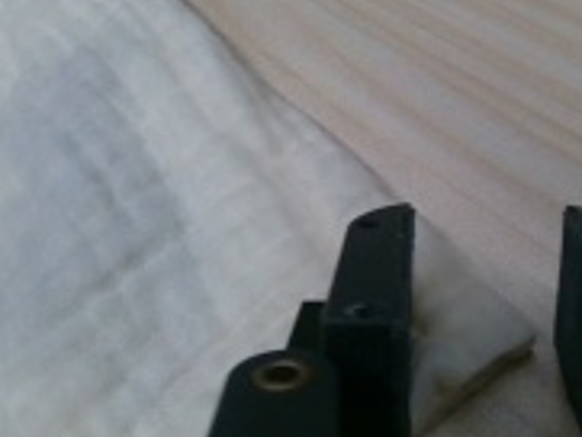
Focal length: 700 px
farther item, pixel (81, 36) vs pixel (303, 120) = Pixel (81, 36)
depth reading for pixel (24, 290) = 133 mm
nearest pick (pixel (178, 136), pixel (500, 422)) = Pixel (500, 422)
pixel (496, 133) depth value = 127 mm
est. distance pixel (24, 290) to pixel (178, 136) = 39 mm
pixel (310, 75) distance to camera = 144 mm
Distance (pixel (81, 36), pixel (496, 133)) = 94 mm
